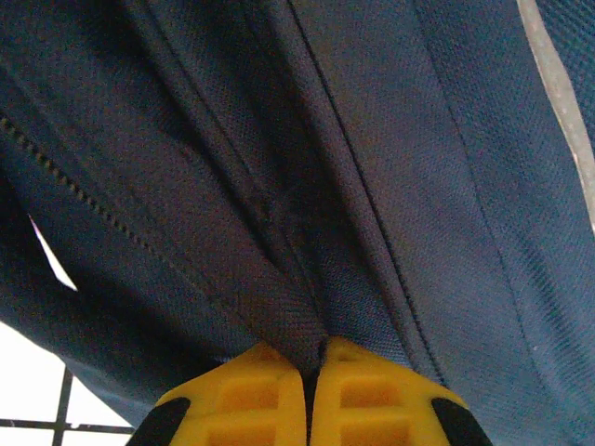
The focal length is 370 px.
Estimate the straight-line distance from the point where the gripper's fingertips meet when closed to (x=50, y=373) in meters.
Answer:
0.122

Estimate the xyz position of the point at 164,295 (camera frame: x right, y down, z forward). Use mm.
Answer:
(-33, 17, 91)

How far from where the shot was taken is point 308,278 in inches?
3.77

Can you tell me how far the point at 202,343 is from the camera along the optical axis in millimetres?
97

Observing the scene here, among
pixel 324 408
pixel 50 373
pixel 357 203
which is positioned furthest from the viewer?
pixel 50 373

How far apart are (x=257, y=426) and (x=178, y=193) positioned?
4.8 centimetres

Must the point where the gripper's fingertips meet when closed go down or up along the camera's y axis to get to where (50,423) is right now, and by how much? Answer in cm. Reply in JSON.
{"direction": "down", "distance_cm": 5.1}

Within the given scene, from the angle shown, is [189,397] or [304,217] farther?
[304,217]

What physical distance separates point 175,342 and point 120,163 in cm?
5.0

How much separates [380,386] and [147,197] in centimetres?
6.0

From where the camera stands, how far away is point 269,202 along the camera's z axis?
87 mm

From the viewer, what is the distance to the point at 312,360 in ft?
0.253

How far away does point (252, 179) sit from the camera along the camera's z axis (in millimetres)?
85

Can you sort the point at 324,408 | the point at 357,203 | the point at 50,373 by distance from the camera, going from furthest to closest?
1. the point at 50,373
2. the point at 357,203
3. the point at 324,408

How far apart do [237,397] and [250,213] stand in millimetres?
39

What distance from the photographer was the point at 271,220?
88 mm

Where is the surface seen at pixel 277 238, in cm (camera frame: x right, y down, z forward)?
(-0.4, 0.3, 8.9)

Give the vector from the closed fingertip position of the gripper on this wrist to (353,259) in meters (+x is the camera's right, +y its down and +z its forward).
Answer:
(0.013, -0.025, 0.000)

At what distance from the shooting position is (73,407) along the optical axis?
0.156m

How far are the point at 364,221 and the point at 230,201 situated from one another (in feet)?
0.104

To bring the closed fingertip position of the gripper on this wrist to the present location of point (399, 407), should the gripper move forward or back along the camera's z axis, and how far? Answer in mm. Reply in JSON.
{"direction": "back", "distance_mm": 32}

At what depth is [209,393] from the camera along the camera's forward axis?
65 mm

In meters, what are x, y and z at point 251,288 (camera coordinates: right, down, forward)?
(-0.010, 0.014, 0.081)

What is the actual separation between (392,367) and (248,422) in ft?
0.103

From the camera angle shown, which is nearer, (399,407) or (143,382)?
(399,407)

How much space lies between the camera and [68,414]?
156mm

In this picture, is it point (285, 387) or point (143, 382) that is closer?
point (285, 387)
